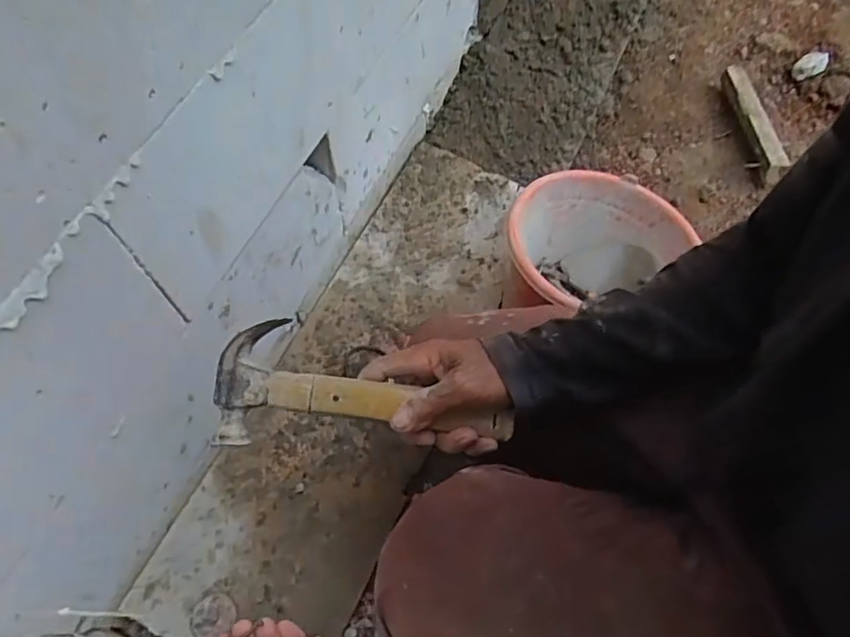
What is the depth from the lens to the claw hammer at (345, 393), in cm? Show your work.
Edges: (221, 418), (513, 414)
True size across the line of sight ≈ 24.5 cm
Size in pixels = √((513 - 221)² + (418 - 414)²) = 292 px
Focal length ≈ 590 px
Depth = focal length × true size / size in pixels = 590 × 24.5 / 292 = 49.5 cm
